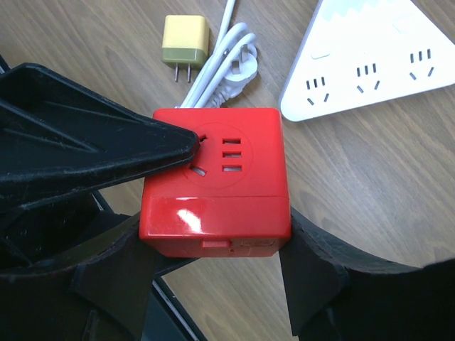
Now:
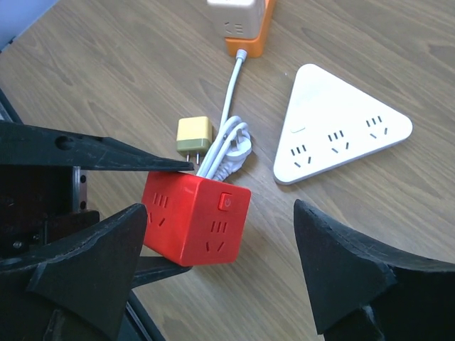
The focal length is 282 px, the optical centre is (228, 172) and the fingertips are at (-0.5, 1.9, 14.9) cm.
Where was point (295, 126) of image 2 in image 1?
[317, 51]
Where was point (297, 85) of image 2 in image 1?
out of view
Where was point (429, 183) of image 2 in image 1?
[454, 139]
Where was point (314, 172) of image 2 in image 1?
[328, 114]
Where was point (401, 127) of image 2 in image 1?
[452, 69]
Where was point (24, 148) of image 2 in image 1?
out of view
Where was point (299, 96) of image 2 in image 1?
[332, 6]
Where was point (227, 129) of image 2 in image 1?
[228, 43]
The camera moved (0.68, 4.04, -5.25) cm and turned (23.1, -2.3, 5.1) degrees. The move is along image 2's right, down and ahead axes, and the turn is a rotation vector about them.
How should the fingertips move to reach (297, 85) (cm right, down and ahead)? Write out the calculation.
In image 1: out of view, so can't triangulate
Estimated depth ≈ 31.0 cm
Right of the camera = (x - centre x) × depth / focal length = (297 - 228) × 31.0 / 282 = 7.6 cm
Down from the camera = (y - centre y) × depth / focal length = (85 - 172) × 31.0 / 282 = -9.6 cm
Offset = (right, down, depth) - fingertips = (7.6, -9.6, 31.0) - (-0.5, 1.9, 14.9) = (8.1, -11.5, 16.1) cm
Between the fingers? no
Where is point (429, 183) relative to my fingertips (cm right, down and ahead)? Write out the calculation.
In image 1: (454, 139)
Lens distortion: small
Without the rotation = (454, 139) rotated by (-23.1, 2.3, -5.1) degrees = (479, 234)
Shift in y = 234 - 183 = 51 px
Pixels from centre = 234 - 172 = 62 px
Depth = (focal length × move down - pixels from centre × move ahead) / shift = (282 × 4.04 - 62 × (-5.25)) / 51 = (1139.28 - (-325.5)) / 51 = 1464.78 / 51 = 28.7 cm
Right of the camera ≈ 20.7 cm
Down from the camera ≈ 1.2 cm
Offset = (right, down, depth) - fingertips = (20.7, 1.2, 28.7) - (-0.5, 1.9, 14.9) = (21.2, -0.7, 13.8) cm
Between the fingers? no
